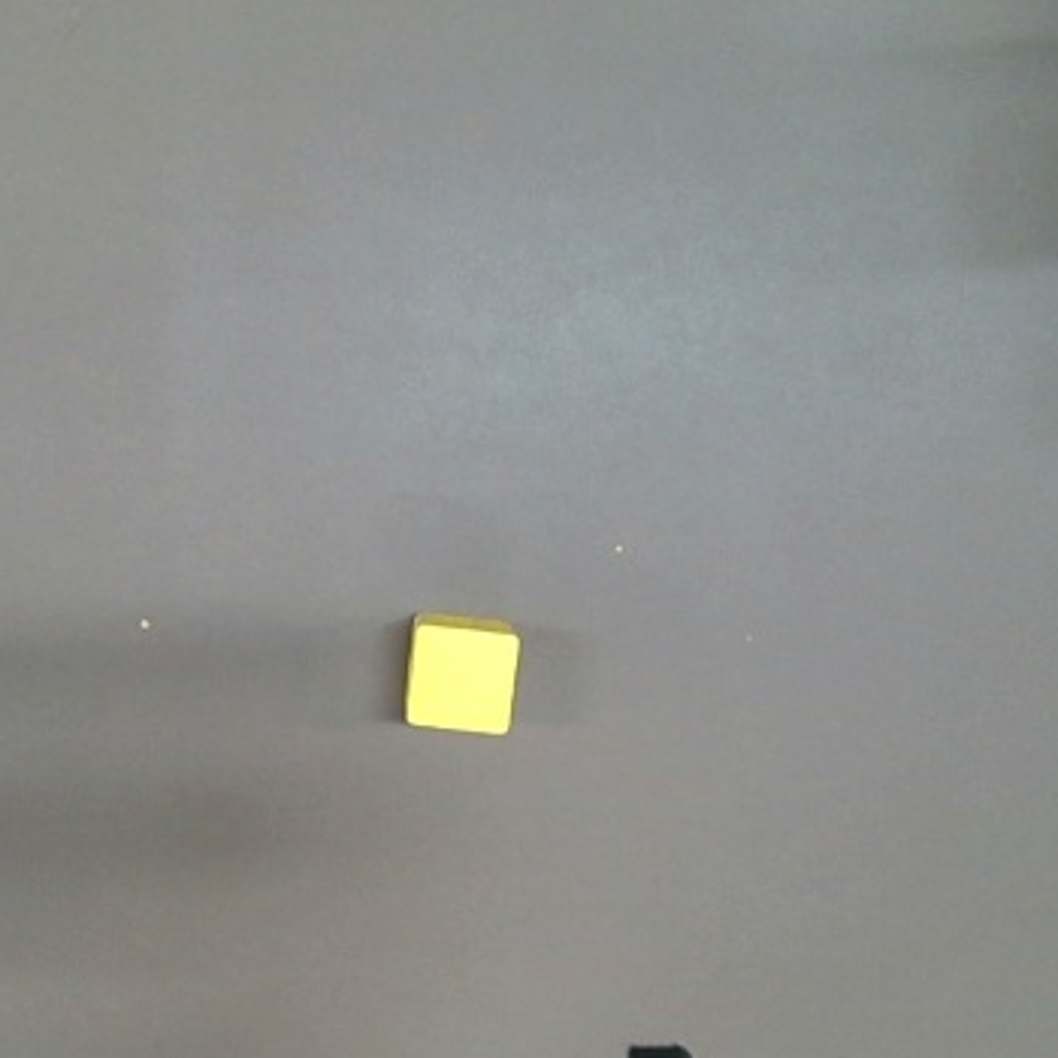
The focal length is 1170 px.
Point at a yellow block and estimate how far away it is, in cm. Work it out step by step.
Location: (464, 657)
Edges: (456, 730), (469, 616)
Span in pixels = sqrt((469 - 456)^2 + (730 - 616)^2) = 115 px
Actual span: about 5.6 cm
Depth = focal length * actual span / span in pixels = 1170 * 5.6 / 115 = 57.0 cm
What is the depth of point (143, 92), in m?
0.567
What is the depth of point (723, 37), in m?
0.554
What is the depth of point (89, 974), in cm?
64.8
